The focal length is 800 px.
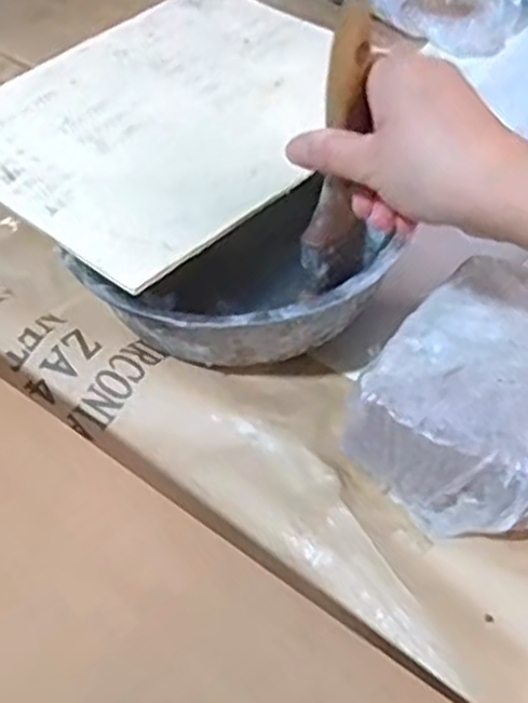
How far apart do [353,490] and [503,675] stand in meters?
0.120

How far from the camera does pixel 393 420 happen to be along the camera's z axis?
39.7 cm

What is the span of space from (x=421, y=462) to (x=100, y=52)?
40.6 cm

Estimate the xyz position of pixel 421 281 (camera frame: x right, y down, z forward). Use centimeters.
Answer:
(10.7, -4.7, 54.4)

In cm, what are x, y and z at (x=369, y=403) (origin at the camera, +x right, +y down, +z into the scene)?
(5.4, 2.7, 40.7)

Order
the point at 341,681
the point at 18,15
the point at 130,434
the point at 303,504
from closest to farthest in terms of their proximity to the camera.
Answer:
1. the point at 341,681
2. the point at 303,504
3. the point at 130,434
4. the point at 18,15

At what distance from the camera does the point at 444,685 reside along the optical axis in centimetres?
36.3

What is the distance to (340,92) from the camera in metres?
0.388

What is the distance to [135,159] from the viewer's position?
1.707 feet

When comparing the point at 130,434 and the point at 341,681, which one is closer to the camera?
the point at 341,681

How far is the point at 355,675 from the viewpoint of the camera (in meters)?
0.335

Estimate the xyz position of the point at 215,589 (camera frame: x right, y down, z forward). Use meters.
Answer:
(-0.022, 0.106, 0.352)

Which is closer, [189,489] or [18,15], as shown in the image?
[189,489]

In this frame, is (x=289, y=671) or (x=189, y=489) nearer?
(x=289, y=671)

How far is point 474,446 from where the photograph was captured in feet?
1.244

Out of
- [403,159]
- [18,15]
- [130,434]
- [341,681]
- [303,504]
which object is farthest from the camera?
[18,15]

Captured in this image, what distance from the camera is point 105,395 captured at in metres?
0.490

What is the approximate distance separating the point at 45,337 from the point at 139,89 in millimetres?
192

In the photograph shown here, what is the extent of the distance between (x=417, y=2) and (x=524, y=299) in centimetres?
41.7

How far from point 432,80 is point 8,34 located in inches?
23.40

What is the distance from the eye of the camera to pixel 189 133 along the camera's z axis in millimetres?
536

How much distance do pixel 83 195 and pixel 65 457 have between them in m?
0.182

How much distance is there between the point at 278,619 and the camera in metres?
0.345
